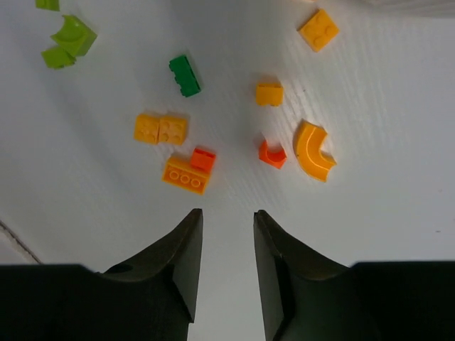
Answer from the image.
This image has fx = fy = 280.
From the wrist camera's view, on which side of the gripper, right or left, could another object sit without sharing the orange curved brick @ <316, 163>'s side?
left
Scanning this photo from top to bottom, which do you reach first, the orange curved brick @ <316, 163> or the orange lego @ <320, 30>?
the orange lego
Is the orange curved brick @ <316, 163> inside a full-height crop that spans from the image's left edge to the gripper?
no
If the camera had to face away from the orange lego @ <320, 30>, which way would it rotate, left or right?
left
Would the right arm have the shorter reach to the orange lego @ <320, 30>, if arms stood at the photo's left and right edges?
yes
